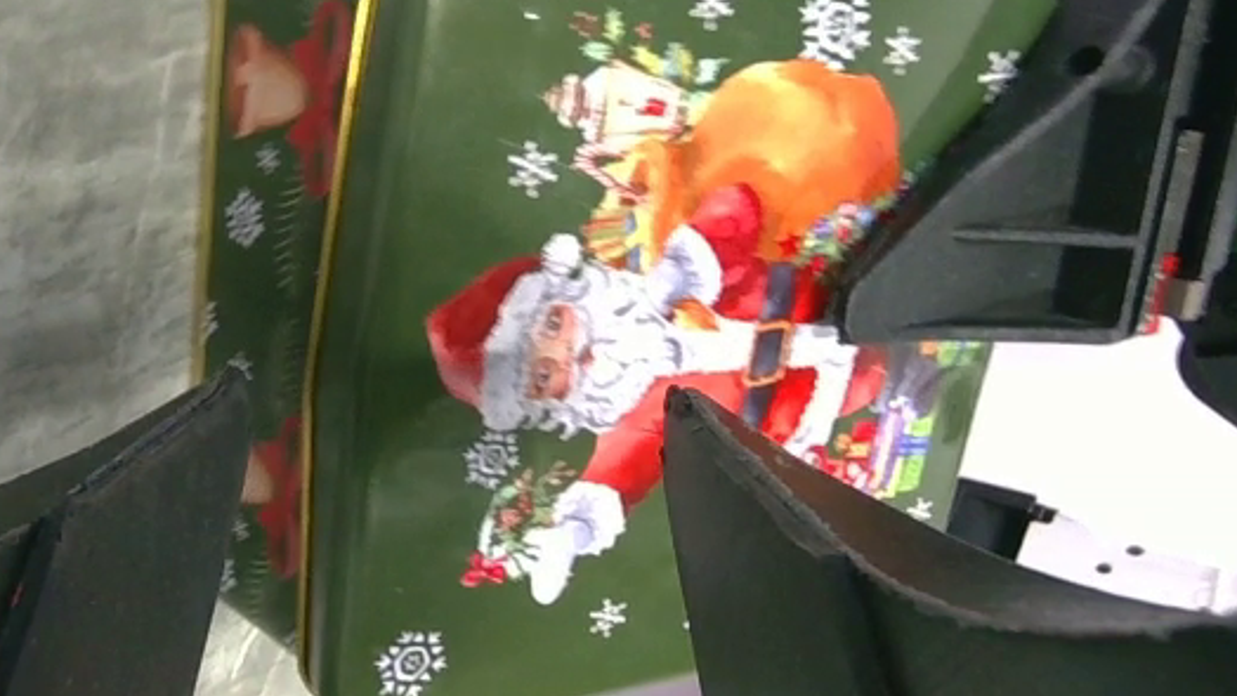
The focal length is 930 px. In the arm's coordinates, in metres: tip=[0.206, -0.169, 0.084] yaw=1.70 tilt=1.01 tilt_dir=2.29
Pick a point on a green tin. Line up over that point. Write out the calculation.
Green tin: pixel (263, 168)
Spot straight below the gripper: (381, 372)
Gap right in the picture ≈ 0.004 m
Gap up in the picture ≈ 0.030 m
Picture right, in the arm's axes = (cos(yaw), sin(yaw)) = (cos(1.70), sin(1.70)) = (-0.129, 0.992)
Picture up, in the arm's axes = (-sin(yaw), cos(yaw)) = (-0.992, -0.129)
Move = gap right × picture right + gap up × picture up = 0.004 × (-0.129, 0.992) + 0.030 × (-0.992, -0.129) = (-0.030, 0.000) m
New position = tip + move = (0.206, -0.169) + (-0.030, 0.000) = (0.176, -0.169) m
Length of the move = √((-0.030)² + 0.000²) = 0.030 m
Lined up before the move (within 0.02 m)? 0.030 ≥ 0.02, so no
